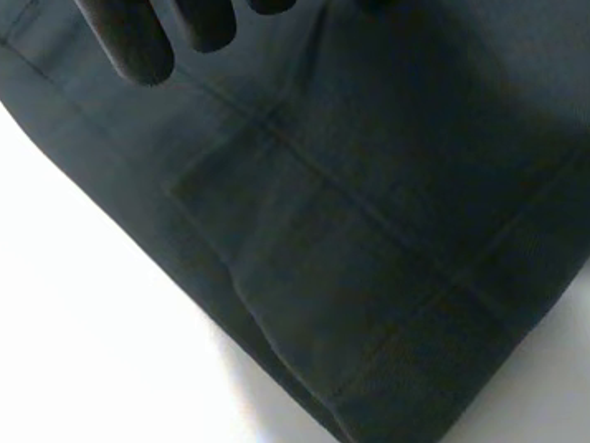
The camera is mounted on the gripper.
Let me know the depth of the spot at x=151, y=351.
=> approximately 25.5 centimetres
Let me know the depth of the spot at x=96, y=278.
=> approximately 28.0 centimetres
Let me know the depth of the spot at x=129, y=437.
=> approximately 24.3 centimetres
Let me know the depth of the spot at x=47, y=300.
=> approximately 28.5 centimetres
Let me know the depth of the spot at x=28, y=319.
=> approximately 28.4 centimetres
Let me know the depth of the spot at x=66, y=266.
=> approximately 28.9 centimetres
